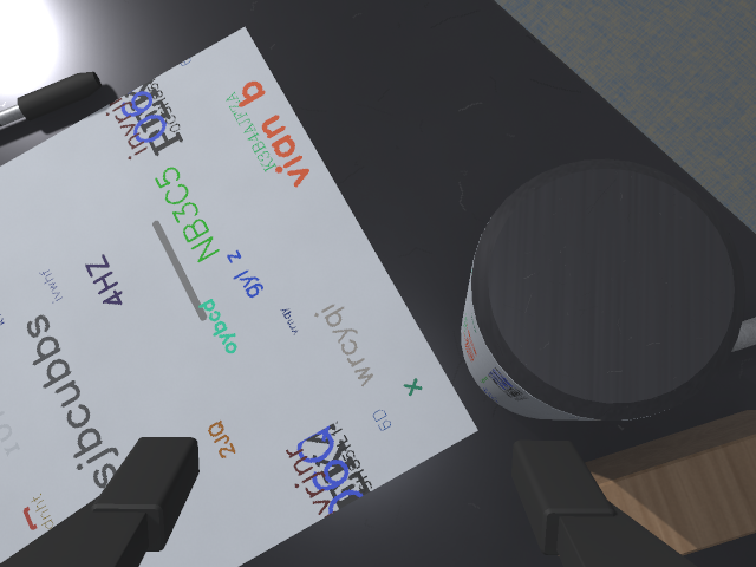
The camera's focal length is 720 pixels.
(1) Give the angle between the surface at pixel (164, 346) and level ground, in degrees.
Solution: 0
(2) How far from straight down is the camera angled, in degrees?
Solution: 12
